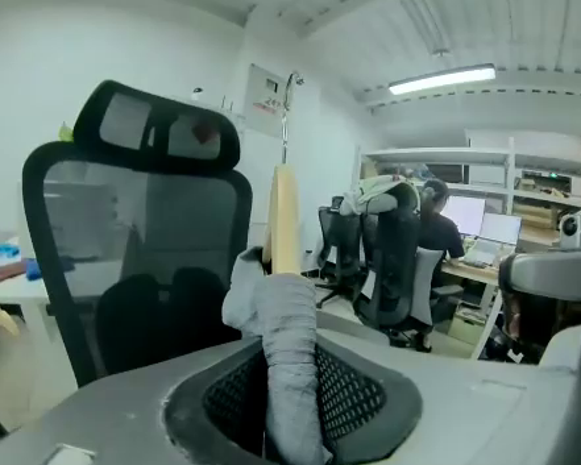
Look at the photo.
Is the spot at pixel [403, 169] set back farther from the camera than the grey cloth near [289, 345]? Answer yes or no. Yes
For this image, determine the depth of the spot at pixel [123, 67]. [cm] Approximately 87.6 cm.
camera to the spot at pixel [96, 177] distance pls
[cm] Approximately 25.6 cm.
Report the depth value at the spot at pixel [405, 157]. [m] The spot at pixel [405, 157] sits about 2.389 m away.
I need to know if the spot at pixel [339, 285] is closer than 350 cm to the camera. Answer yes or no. Yes
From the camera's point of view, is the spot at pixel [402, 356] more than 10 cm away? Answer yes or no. No
